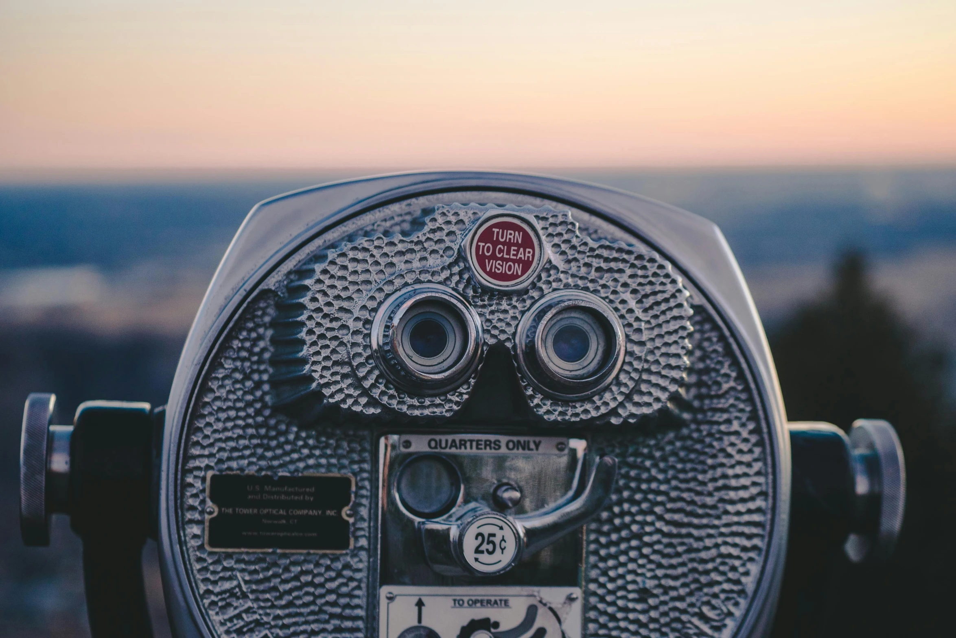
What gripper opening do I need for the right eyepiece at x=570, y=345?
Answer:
2.0 inches
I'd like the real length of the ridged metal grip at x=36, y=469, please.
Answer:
2.8 inches
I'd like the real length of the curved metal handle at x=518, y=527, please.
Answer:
3.5 inches
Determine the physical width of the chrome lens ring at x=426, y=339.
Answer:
2.0 inches
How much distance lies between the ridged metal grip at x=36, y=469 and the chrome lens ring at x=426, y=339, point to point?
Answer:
7.8 inches
